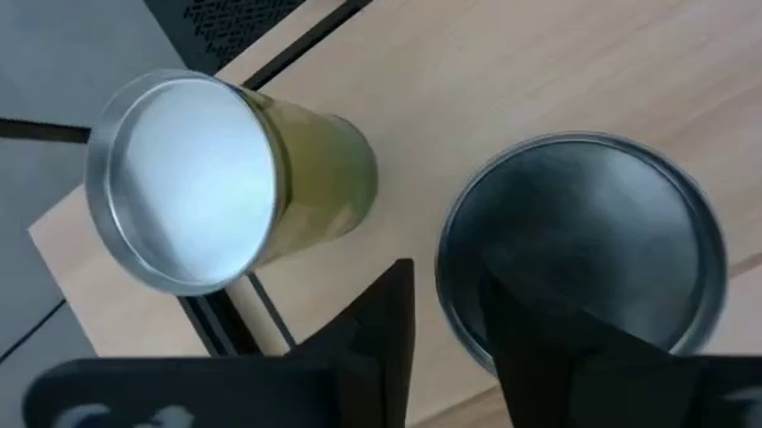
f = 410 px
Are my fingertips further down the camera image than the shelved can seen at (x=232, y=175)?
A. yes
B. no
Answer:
A.
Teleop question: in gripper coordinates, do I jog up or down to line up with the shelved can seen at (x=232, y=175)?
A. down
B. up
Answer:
B.
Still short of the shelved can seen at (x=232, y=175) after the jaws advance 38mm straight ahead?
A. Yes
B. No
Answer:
B.
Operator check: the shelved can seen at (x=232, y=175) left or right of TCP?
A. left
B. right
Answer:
A.
